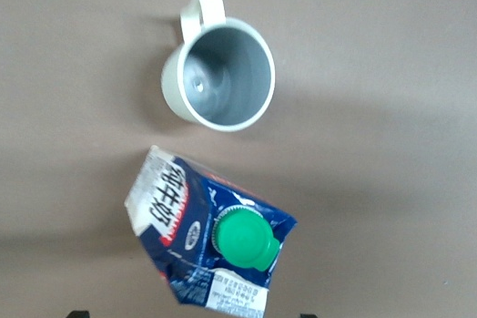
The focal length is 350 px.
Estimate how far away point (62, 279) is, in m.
0.367
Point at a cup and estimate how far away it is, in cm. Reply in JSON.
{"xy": [218, 75], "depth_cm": 36.3}
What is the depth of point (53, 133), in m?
0.332
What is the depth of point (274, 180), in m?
0.414
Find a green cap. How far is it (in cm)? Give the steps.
Position in the image: (243, 237)
Edges: (218, 220), (274, 258)
Apparent size = sqrt((274 - 218)^2 + (258 - 220)^2) = 68 px
Real size ≈ 3.6 cm
Depth = focal length * real size / apparent size = 350 * 3.6 / 68 = 18.5 cm
